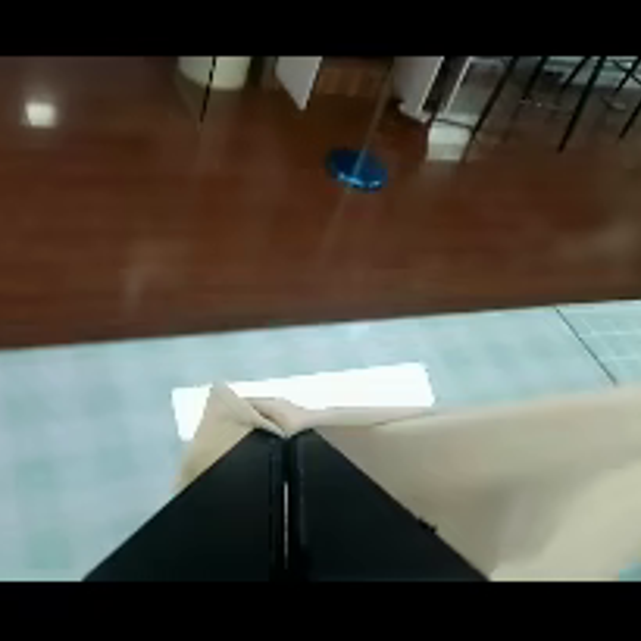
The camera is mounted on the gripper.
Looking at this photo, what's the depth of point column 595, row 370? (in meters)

1.076

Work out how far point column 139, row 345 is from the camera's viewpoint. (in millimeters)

846

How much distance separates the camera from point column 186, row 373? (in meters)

0.837

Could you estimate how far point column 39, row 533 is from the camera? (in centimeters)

65.7

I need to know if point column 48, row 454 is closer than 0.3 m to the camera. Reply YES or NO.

NO

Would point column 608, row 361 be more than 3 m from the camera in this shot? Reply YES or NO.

NO

